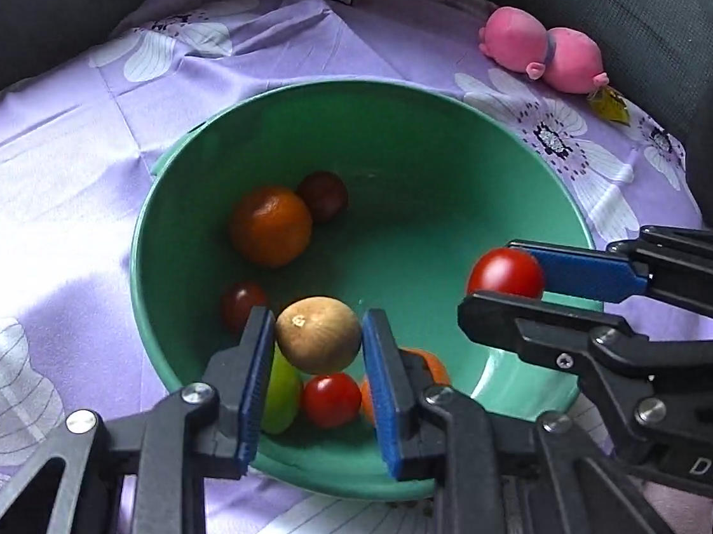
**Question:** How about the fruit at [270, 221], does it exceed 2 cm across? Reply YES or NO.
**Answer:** YES

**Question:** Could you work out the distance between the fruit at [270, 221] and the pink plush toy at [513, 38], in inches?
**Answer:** 15.6

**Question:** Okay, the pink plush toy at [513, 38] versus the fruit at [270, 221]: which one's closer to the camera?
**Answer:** fruit

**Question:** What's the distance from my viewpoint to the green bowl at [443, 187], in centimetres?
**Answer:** 23.3

